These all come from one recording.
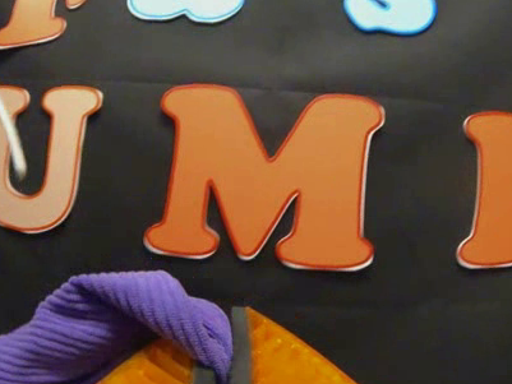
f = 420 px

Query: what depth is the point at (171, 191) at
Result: About 684 mm.
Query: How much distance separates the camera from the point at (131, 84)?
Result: About 703 mm.
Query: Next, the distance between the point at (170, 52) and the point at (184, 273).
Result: About 451 mm.
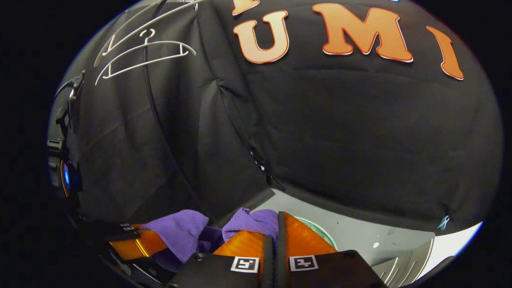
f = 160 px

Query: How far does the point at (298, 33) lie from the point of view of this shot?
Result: About 497 mm.
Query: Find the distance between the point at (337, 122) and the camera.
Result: About 630 mm.
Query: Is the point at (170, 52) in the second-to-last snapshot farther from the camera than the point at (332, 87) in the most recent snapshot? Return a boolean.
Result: True
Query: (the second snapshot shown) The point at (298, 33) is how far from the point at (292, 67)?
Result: About 198 mm.
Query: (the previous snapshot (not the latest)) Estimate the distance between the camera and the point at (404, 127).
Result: About 645 mm.
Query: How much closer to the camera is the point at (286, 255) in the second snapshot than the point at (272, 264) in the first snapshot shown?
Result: 596 mm.
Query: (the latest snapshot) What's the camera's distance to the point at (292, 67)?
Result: About 633 mm.
